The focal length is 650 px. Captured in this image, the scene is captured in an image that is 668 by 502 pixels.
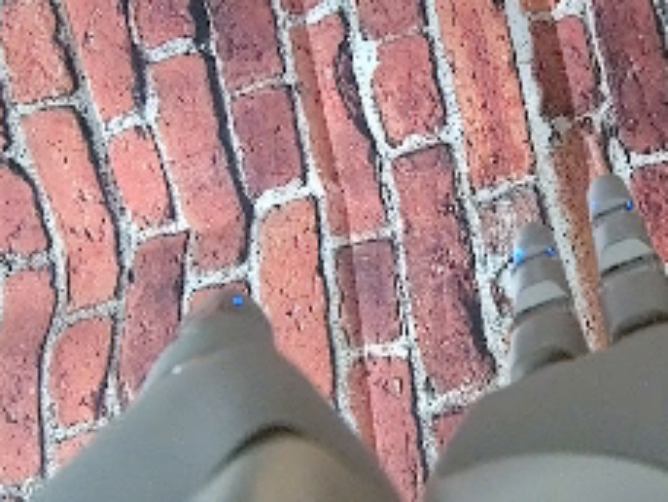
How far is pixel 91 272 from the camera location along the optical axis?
72.7cm

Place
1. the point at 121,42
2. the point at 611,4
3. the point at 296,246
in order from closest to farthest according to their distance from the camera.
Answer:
the point at 611,4 < the point at 296,246 < the point at 121,42

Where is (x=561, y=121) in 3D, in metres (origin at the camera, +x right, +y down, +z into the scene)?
(0.188, -0.100, 0.519)

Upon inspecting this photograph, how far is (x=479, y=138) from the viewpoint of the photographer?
0.54 metres

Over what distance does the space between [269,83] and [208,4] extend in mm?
91

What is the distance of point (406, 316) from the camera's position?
1.872ft

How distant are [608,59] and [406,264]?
23.8 centimetres

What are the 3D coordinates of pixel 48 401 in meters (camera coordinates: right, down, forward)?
(-0.234, 0.116, 0.712)

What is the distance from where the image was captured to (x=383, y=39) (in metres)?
0.59

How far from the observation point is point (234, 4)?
64.2 centimetres

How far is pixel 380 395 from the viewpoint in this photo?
0.58m

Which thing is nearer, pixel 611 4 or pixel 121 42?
pixel 611 4

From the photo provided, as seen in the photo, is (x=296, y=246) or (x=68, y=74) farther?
(x=68, y=74)

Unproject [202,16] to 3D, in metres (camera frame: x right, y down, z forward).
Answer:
(-0.113, -0.201, 0.654)

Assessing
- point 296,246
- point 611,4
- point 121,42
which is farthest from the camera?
point 121,42

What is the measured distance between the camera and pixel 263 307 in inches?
24.27

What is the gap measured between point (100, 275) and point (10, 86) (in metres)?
0.18

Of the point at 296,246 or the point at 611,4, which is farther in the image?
the point at 296,246

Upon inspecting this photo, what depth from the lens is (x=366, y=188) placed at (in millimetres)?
599

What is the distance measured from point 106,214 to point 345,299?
0.26 metres

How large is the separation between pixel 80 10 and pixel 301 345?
36.0cm

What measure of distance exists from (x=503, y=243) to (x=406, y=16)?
0.21 m

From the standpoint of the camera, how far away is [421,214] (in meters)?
0.57
